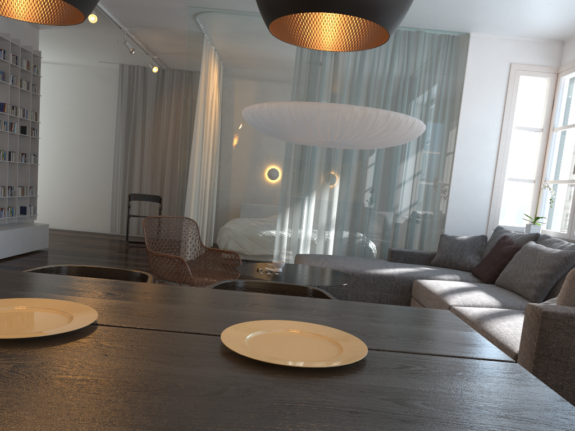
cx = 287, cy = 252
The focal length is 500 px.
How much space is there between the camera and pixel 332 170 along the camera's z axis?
522 centimetres

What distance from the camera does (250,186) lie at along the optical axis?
5247 millimetres

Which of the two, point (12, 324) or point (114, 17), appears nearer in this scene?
point (12, 324)

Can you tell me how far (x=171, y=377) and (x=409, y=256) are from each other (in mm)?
4268

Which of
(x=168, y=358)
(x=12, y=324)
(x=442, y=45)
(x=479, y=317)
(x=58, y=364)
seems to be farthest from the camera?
(x=442, y=45)

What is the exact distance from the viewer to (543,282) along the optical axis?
340 cm

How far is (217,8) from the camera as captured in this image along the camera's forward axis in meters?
4.99

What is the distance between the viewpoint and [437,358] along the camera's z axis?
1219 mm

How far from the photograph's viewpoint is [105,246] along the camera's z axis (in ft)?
23.3

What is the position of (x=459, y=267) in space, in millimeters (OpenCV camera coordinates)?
(1621, 143, 4691)

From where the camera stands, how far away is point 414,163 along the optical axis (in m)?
5.21

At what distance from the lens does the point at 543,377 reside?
214 centimetres

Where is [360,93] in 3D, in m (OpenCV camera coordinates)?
(0.76, -1.64, 5.12)

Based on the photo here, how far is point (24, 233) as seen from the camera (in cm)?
581

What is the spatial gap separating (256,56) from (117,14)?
173 centimetres

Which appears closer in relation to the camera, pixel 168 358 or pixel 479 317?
pixel 168 358

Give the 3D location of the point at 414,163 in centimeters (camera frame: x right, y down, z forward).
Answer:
(133, -94, 521)

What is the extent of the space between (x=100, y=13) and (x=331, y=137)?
11.6 ft

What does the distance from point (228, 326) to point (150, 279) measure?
2.18ft

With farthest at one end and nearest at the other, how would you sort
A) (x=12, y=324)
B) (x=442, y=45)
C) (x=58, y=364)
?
1. (x=442, y=45)
2. (x=12, y=324)
3. (x=58, y=364)

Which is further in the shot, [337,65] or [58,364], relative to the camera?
[337,65]

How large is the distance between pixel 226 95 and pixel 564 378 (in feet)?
13.5

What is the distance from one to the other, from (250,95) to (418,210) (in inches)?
83.7
